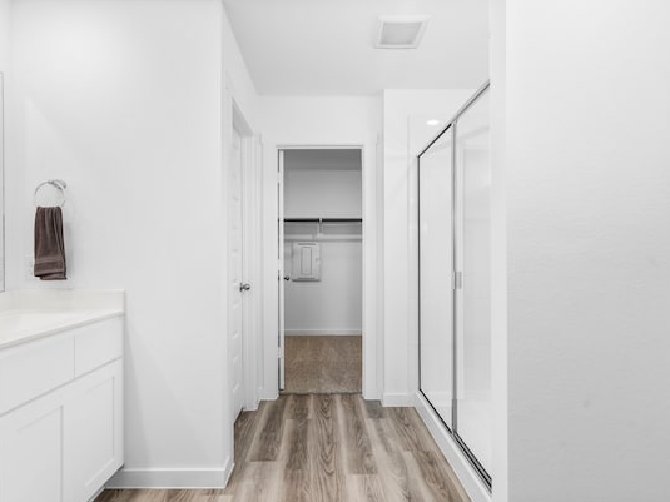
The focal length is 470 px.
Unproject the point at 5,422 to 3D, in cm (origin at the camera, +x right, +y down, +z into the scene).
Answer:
(-106, 55, 149)

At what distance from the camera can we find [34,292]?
2277mm

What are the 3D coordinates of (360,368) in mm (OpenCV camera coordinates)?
(257, 1214, 4841)

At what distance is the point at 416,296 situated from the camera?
3.68 m

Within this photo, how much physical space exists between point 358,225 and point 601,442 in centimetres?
572

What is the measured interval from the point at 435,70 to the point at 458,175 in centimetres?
114

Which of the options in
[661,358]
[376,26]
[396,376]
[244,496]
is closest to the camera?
[661,358]

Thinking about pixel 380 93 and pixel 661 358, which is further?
pixel 380 93

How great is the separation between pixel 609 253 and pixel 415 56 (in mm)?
2241

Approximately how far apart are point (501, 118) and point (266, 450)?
230 cm

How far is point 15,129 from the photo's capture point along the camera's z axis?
7.45ft

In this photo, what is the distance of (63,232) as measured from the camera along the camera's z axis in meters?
2.27

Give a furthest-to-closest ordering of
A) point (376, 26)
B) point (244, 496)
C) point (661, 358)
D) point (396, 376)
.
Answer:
point (396, 376)
point (376, 26)
point (244, 496)
point (661, 358)

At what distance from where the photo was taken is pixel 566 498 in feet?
4.32

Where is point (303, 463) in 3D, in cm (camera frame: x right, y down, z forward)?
(-17, 118, 258)

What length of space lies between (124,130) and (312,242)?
184 inches

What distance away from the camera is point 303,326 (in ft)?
22.8

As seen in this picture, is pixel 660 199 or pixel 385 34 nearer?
pixel 660 199

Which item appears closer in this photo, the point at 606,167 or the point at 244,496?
the point at 606,167

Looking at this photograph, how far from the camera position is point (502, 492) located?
1337 millimetres

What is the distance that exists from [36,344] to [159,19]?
1.63 metres

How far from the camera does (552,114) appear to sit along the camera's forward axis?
52.1 inches

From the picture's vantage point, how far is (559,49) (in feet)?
4.35
